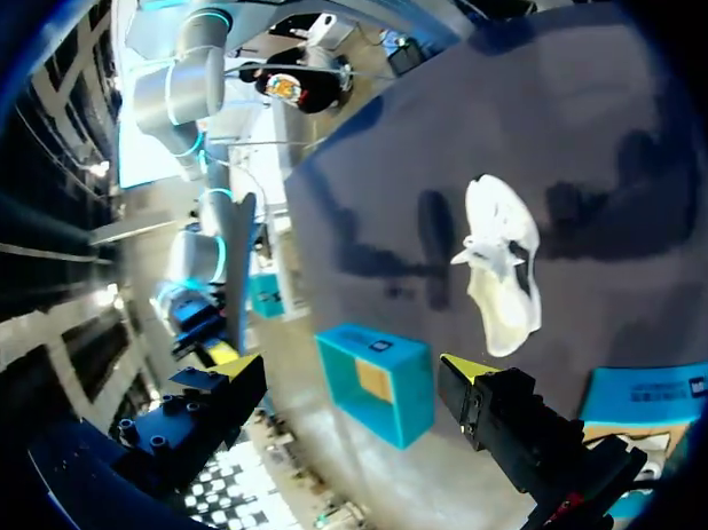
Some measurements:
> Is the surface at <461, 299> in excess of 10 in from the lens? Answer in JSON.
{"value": true}
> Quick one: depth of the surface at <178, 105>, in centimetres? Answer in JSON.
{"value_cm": 24.1}
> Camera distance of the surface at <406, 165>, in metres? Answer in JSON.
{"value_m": 0.504}
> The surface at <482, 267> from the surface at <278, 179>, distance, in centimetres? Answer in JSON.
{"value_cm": 274.6}
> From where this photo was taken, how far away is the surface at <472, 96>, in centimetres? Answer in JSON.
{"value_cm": 33.0}
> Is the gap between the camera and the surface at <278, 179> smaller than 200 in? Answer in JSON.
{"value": true}
